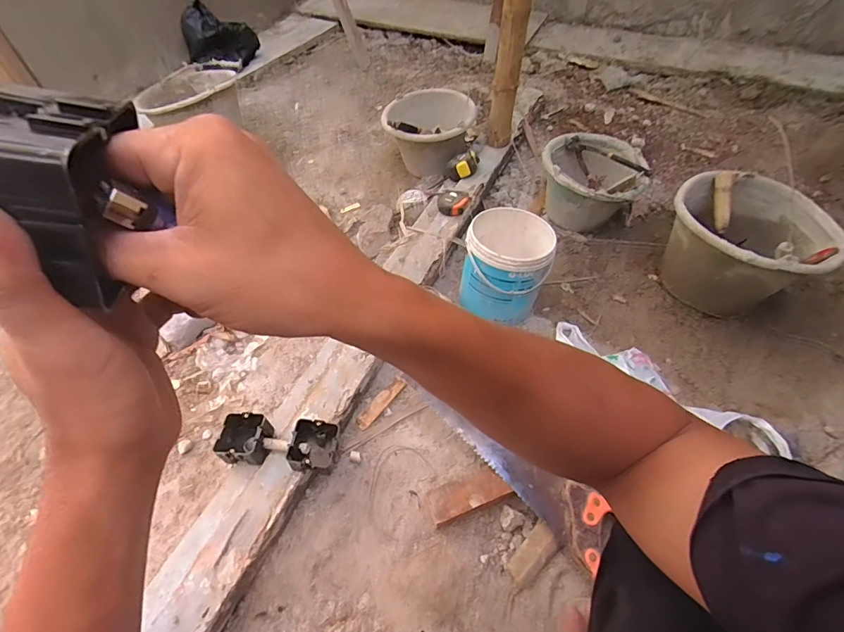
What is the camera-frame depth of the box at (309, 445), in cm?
68.0
